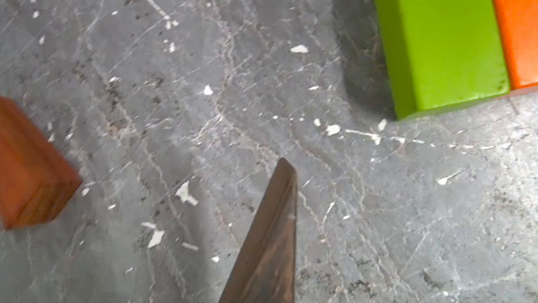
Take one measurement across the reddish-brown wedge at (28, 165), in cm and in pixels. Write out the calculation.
Physical span ≈ 6.2 cm
Endpoints: (5, 97), (48, 221)
Apparent span = √((48 - 5)² + (221 - 97)²) = 131 px
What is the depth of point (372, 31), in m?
0.151
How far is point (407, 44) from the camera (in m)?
0.121
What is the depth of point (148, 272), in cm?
16.5
